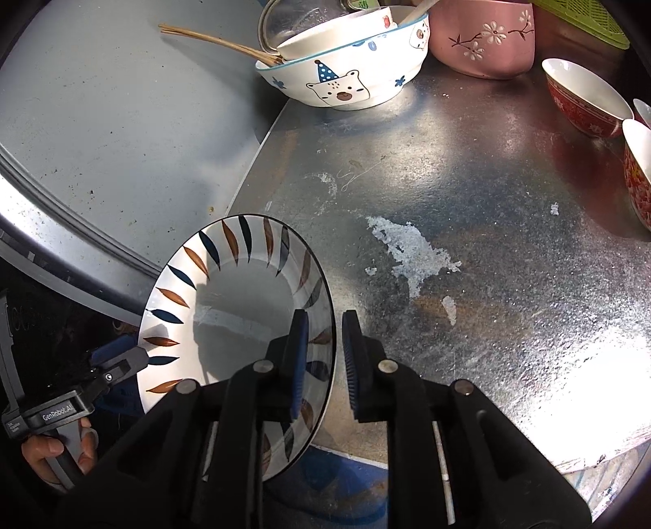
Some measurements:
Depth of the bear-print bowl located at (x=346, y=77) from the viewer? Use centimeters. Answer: Roughly 16.4 centimeters.
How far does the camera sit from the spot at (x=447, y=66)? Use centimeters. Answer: It's roughly 21.9 centimeters from the lens.
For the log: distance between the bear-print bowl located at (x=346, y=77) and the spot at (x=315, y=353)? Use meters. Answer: 0.208 meters
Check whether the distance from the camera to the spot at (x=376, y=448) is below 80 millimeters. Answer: No.
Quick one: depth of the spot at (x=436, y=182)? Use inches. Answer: Depth: 6.4 inches.
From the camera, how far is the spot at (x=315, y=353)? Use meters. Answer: I'd estimate 0.134 meters.
